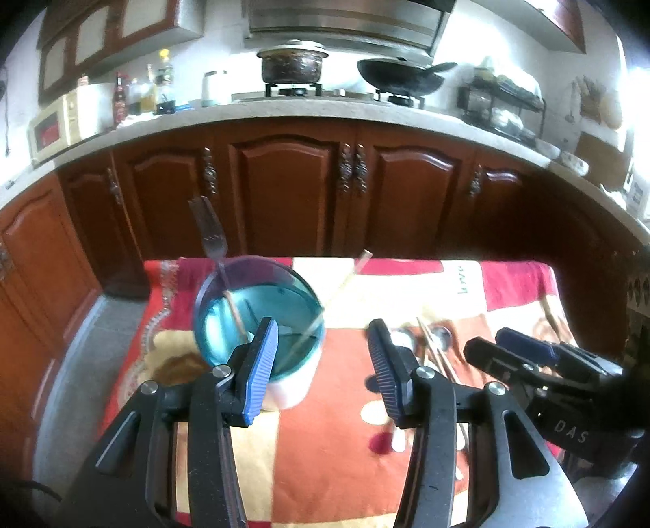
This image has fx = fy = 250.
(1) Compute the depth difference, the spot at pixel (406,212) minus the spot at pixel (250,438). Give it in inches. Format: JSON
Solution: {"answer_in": 21.2}
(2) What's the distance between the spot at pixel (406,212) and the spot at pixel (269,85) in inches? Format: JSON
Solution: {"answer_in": 26.4}
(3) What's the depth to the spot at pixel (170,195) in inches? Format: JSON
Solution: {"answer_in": 26.8}
